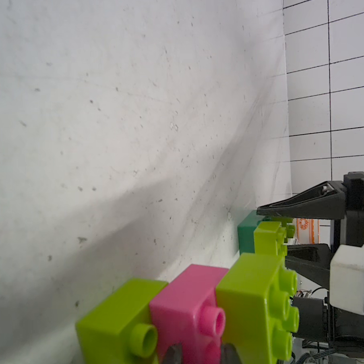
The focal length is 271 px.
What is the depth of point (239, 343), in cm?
10.1
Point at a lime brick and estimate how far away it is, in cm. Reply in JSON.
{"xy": [118, 336], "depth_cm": 8.5}
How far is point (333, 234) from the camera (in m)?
0.264
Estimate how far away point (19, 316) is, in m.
0.075
